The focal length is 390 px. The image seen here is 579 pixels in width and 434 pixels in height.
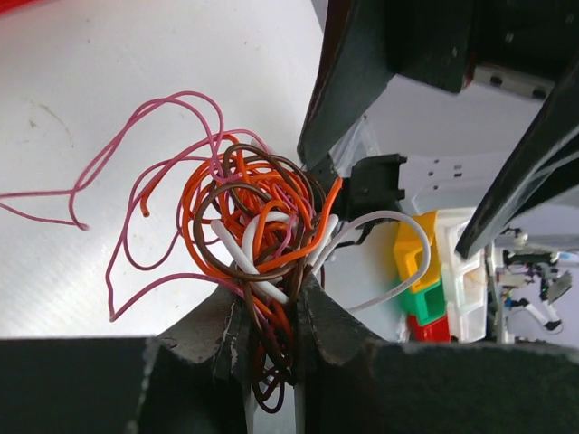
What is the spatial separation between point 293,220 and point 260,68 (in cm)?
42.2

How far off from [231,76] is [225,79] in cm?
1.2

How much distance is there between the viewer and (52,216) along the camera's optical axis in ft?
0.895

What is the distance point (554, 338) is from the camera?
3.622m

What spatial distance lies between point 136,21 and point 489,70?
297 millimetres

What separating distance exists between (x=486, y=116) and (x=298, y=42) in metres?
0.376

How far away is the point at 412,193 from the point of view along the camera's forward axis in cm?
46.6

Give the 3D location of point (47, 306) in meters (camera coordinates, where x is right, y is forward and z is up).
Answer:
(-0.168, 0.266, -0.062)

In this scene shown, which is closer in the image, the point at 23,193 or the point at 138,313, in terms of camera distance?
the point at 23,193

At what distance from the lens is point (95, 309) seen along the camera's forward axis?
11.61 inches

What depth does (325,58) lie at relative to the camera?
18.5 cm

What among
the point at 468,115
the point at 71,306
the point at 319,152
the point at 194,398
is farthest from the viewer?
the point at 468,115

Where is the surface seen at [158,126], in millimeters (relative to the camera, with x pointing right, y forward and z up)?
(-120, 358, 83)

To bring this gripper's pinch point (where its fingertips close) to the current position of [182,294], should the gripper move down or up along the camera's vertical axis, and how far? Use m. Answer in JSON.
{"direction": "down", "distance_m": 0.054}

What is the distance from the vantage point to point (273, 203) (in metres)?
0.122

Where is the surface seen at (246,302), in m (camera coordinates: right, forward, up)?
(-0.011, 0.099, -0.021)

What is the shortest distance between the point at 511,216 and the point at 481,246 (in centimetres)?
1.9

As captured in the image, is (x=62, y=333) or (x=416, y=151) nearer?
(x=62, y=333)

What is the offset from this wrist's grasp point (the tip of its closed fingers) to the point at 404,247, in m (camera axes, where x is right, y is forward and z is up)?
(0.250, 0.692, -0.045)

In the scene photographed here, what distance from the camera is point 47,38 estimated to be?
0.278 metres

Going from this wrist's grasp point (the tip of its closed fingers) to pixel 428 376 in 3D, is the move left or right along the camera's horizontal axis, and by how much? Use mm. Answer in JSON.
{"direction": "right", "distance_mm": 16}

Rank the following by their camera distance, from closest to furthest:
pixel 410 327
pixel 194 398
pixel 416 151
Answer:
pixel 194 398 → pixel 416 151 → pixel 410 327

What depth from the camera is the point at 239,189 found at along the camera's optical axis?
12.4cm

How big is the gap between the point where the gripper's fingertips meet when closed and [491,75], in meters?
0.142

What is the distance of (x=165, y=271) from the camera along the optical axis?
1.157ft

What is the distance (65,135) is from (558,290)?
3.281m
